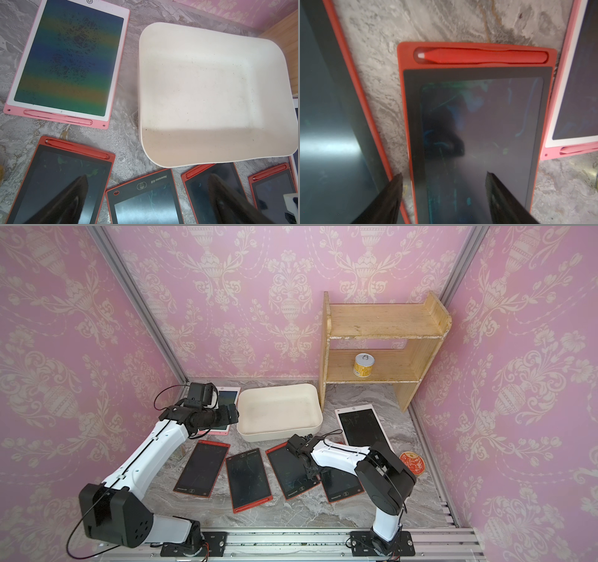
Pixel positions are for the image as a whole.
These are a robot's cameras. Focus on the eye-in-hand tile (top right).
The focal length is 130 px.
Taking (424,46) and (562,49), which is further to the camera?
(562,49)

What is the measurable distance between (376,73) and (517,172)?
0.163m

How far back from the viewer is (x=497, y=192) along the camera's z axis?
0.074 meters

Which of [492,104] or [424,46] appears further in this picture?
[492,104]

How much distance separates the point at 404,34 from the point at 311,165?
0.315 feet

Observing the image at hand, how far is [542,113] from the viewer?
138 millimetres

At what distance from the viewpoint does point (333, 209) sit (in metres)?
0.084

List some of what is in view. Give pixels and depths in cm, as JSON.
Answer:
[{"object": "red tablet", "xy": [477, 126], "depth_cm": 11.1}]

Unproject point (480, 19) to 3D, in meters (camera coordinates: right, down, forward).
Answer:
(0.023, -0.064, 0.093)

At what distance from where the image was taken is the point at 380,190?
92mm

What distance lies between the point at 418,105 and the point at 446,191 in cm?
7.9

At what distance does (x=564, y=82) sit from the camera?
0.452ft

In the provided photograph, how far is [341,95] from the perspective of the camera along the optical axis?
0.237ft

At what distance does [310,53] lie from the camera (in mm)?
63

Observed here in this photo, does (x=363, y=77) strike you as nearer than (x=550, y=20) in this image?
Yes

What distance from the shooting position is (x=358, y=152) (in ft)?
0.266

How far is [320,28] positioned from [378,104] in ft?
0.150

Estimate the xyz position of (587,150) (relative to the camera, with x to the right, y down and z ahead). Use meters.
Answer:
(0.195, 0.050, 0.187)
